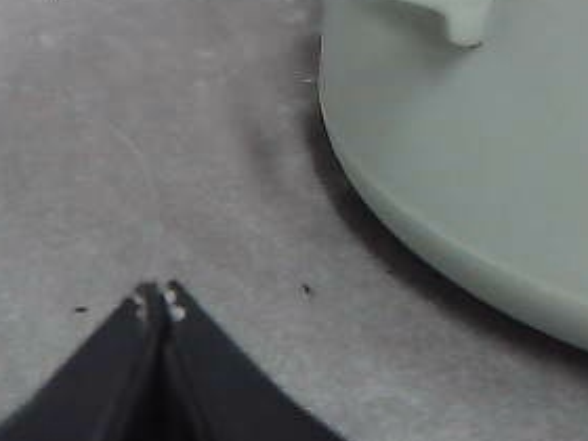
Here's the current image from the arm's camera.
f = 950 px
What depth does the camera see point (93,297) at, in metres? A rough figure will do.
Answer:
0.31
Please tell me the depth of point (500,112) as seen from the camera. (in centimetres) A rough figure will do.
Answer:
24
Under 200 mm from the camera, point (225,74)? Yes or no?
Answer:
No
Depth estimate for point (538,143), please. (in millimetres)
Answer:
239
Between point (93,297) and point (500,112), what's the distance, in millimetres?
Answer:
140
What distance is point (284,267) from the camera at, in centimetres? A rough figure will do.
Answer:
32
